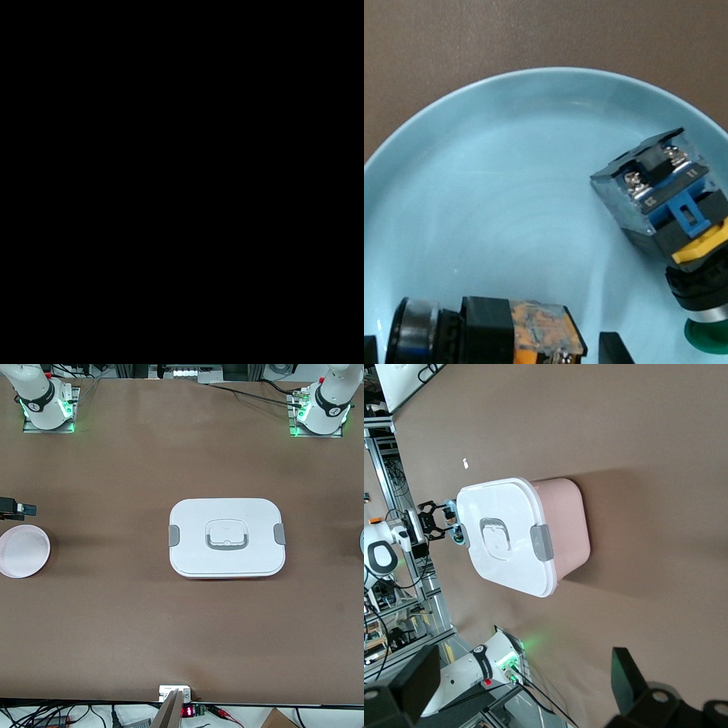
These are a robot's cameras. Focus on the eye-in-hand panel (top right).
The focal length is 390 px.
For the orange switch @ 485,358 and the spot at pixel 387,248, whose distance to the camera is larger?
The spot at pixel 387,248.
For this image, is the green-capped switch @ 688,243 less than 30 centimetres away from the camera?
Yes.
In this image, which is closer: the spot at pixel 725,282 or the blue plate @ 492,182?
The spot at pixel 725,282.
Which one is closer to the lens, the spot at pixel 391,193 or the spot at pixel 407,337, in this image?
The spot at pixel 407,337.
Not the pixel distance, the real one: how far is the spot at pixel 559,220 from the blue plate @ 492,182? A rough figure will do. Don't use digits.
Three centimetres.
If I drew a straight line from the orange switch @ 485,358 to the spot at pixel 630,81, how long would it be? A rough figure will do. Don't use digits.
Eleven centimetres.
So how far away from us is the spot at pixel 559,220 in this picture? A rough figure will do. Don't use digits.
Sixteen centimetres.
